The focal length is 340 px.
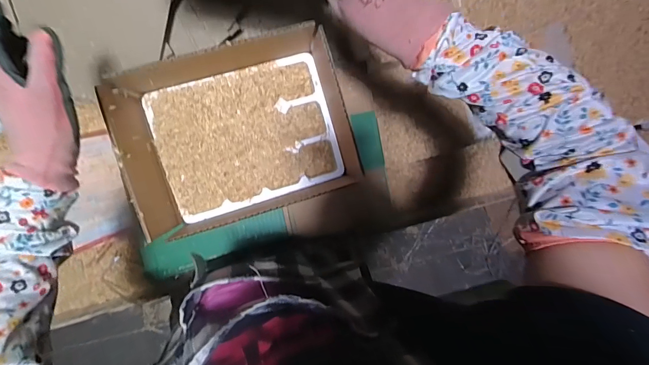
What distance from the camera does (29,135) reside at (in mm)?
292

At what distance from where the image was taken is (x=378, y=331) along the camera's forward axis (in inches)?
10.10

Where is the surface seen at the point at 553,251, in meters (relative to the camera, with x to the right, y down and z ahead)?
(0.174, 0.052, 0.261)

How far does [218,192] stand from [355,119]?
10.02 inches

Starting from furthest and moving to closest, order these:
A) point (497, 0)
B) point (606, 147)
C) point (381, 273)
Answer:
point (381, 273) → point (497, 0) → point (606, 147)

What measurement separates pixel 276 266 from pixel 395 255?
1240 millimetres

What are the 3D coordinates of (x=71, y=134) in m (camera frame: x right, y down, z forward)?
(-0.225, -0.043, 0.305)

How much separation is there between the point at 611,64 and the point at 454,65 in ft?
1.847

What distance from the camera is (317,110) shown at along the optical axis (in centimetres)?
50.6

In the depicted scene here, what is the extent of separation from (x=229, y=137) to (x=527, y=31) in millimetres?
564

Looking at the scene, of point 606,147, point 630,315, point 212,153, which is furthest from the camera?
point 212,153

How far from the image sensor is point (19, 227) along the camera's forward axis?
0.924ft

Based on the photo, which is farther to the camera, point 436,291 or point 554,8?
point 436,291

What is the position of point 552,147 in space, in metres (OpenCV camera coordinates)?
(0.194, -0.029, 0.292)

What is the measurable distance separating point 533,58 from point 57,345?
208.3 centimetres

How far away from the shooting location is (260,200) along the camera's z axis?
498mm

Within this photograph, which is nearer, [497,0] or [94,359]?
[497,0]

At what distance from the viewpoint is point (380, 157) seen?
1.975 ft

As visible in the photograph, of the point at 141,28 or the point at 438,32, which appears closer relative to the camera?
the point at 438,32

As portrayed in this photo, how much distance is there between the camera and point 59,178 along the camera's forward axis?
30.3cm

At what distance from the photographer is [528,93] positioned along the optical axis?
285mm

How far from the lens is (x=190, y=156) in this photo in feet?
1.542

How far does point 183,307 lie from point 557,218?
1.040 feet
